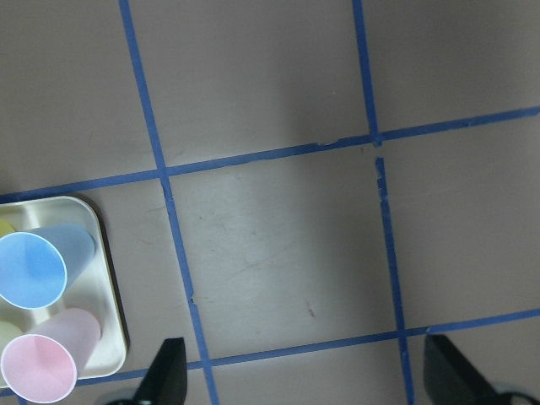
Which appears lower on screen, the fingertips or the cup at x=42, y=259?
the fingertips

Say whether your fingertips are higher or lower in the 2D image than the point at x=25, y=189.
lower

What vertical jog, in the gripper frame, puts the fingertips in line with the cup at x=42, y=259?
0.9in down

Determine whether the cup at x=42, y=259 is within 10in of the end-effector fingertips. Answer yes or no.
no

